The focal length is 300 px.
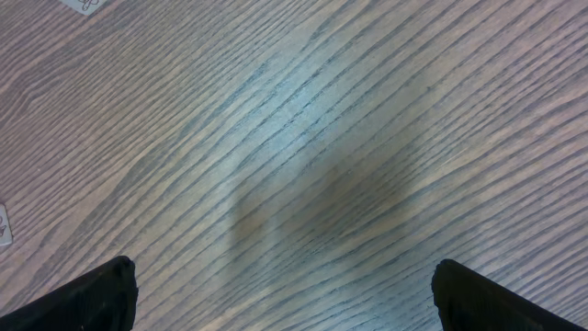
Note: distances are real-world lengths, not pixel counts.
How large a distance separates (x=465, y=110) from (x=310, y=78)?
96mm

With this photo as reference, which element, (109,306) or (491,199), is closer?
(109,306)

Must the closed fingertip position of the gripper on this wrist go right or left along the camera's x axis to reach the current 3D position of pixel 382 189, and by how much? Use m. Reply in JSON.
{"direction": "right", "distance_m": 0.057}

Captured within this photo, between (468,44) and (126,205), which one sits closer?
(468,44)

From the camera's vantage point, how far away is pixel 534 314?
0.06 metres

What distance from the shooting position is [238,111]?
0.641 ft

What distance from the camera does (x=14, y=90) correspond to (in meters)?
0.21

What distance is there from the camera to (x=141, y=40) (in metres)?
0.20

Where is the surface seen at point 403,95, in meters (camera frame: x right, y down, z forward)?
(0.069, -0.043, 0.183)

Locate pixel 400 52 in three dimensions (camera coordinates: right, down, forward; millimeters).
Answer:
(67, -68, 182)

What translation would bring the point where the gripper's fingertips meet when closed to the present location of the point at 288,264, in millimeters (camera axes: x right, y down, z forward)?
(-1, 31, 101)

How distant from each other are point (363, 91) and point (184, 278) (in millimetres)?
173

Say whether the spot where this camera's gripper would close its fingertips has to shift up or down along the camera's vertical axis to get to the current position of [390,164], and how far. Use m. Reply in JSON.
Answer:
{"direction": "up", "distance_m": 0.035}

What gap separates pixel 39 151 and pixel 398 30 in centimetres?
26.0

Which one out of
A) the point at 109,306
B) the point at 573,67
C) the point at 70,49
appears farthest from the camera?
the point at 70,49

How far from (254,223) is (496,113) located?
0.541 feet

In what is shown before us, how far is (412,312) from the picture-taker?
0.19 m

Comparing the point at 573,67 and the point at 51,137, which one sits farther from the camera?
the point at 51,137

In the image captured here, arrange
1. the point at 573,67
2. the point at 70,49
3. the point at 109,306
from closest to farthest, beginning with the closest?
the point at 109,306, the point at 573,67, the point at 70,49

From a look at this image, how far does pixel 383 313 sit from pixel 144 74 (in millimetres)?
224

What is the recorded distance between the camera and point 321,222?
193 millimetres

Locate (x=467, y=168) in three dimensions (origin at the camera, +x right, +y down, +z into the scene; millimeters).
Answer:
(107, 3, 181)

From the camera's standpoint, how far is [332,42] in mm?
187

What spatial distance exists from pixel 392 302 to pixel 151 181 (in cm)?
17.9

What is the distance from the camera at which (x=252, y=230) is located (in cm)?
19.8

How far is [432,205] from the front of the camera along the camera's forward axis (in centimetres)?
18.4

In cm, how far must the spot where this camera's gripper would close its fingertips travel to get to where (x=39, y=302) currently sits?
6.3
